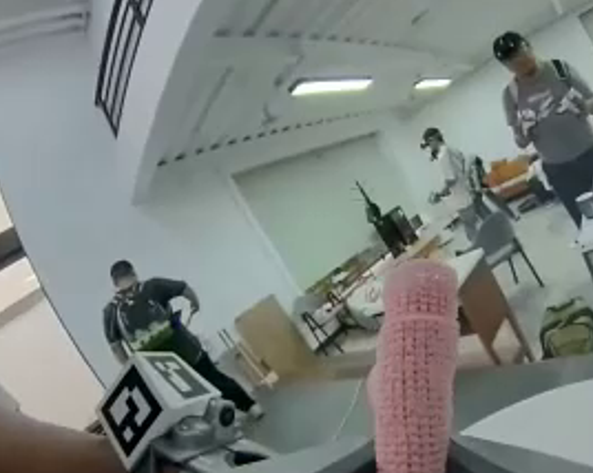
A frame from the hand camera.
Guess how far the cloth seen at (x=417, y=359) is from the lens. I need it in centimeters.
8.4 centimeters
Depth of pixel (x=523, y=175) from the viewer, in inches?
204.7 inches
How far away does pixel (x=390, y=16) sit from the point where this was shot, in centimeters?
310.1 centimeters
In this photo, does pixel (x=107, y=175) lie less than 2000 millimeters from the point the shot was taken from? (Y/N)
N
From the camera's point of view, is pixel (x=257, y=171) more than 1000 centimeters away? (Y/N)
N
